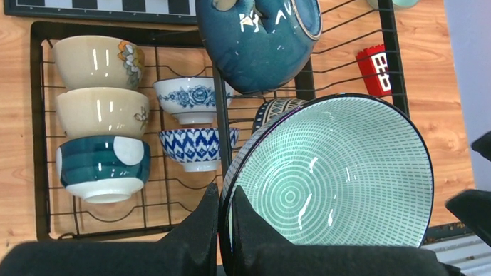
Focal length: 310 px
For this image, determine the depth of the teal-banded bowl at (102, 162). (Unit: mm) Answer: 346 millimetres, roughly.
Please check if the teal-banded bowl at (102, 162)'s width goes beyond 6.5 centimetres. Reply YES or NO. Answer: YES.
